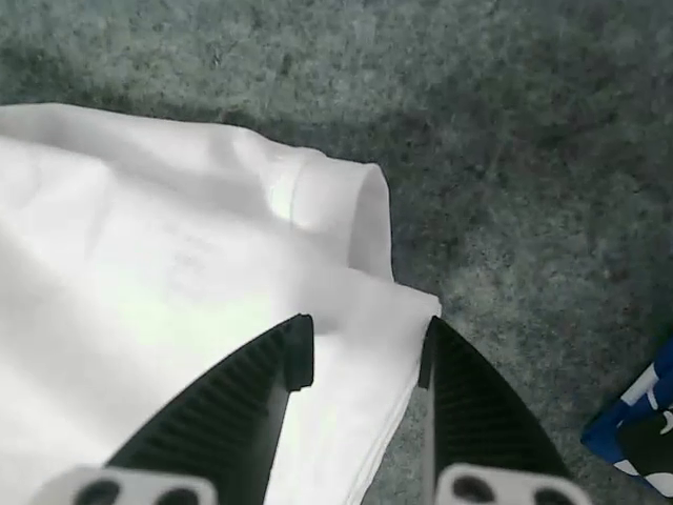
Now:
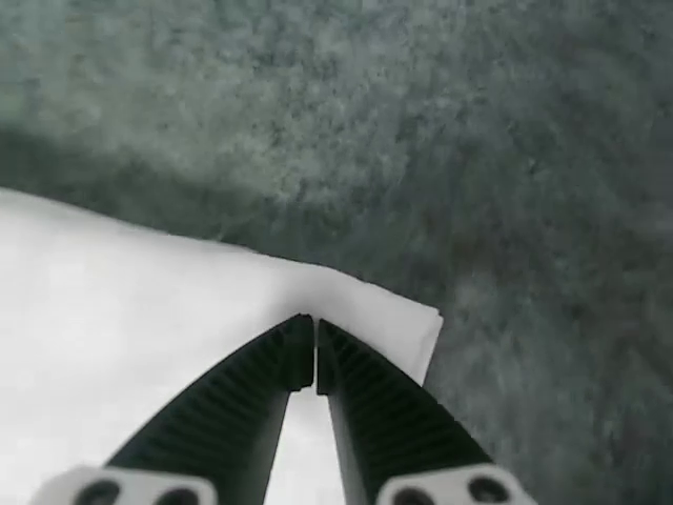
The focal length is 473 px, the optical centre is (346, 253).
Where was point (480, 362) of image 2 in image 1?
[472, 204]
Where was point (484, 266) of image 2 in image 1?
[462, 111]
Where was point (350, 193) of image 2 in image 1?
[330, 59]
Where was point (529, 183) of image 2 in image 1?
[491, 23]
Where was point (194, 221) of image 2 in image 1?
[197, 108]
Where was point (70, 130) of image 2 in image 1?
[83, 43]
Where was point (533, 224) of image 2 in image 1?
[501, 62]
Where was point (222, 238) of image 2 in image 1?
[223, 120]
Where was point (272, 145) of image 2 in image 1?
[255, 26]
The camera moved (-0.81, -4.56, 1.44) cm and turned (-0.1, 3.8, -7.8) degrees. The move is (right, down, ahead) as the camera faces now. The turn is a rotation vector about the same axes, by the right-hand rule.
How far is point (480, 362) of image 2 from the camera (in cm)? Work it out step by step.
In image 1: (472, 204)
Lens distortion: small
Corrected for the turn = (472, 204) rotated by (0.1, -3.8, 7.8) degrees = (444, 219)
Parallax in y = 219 - 362 = -143 px
Pixels from centre = 219 - 253 = -34 px
Depth = (focal length * move down - pixels from centre * move ahead) / parallax = (473 * (-4.56) - (-34) * 1.44) / (-143) = (-2156.88 - (-48.96)) / (-143) = -2107.92 / (-143) = 14.7 cm
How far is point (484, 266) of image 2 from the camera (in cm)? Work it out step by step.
In image 1: (462, 111)
Lens distortion: small
Corrected for the turn = (462, 111) rotated by (0.1, -3.8, 7.8) degrees = (447, 127)
Parallax in y = 127 - 266 = -139 px
Pixels from centre = 127 - 253 = -126 px
Depth = (focal length * move down - pixels from centre * move ahead) / parallax = (473 * (-4.56) - (-126) * 1.44) / (-139) = (-2156.88 - (-181.44)) / (-139) = -1975.44 / (-139) = 14.2 cm
